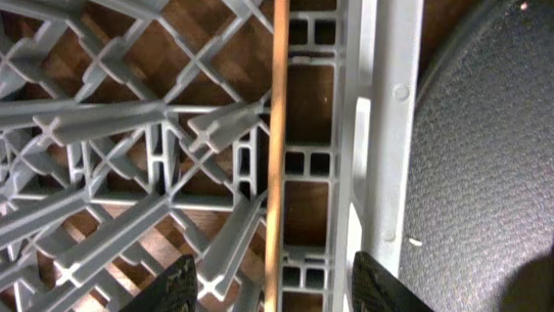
Between point x=76, y=119 and point x=37, y=1, the one more in the foreground is point x=76, y=119.
In this image, the depth of point x=112, y=123 is roughly 0.138 m.
From the lens, point x=519, y=301 is about 0.193 m away.
The distance of point x=292, y=195 from point x=398, y=166 is about 0.108 m.
In this image, the depth of point x=511, y=57 is roughly 0.167 m.
Point x=112, y=123 and point x=37, y=1 are 0.082 m apart.
